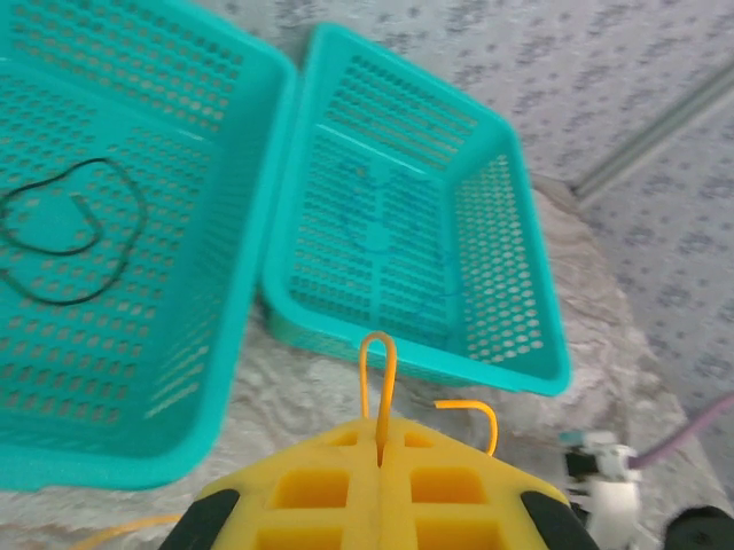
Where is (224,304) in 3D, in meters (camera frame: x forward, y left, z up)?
(0.249, 0.082, -0.016)

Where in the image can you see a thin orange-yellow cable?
(387,392)

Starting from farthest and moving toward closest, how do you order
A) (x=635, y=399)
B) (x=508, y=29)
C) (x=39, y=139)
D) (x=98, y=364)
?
(x=635, y=399)
(x=508, y=29)
(x=39, y=139)
(x=98, y=364)

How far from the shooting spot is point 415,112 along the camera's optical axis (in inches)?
20.55

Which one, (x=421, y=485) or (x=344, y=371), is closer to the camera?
(x=421, y=485)

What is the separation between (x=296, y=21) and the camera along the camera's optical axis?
0.453 meters

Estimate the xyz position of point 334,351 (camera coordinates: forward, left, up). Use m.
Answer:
(0.359, 0.031, -0.060)

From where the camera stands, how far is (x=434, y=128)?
0.538 metres

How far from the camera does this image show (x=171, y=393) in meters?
0.258

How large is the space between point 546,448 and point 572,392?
0.092 meters

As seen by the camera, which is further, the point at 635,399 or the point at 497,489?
the point at 635,399

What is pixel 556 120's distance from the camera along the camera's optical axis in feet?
2.214

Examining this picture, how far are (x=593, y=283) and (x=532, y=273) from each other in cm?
29.7

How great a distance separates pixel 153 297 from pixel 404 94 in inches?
13.50

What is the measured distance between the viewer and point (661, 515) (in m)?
0.486

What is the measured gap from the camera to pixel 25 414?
0.260m

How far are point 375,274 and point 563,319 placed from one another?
280 millimetres

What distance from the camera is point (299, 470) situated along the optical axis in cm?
7.1
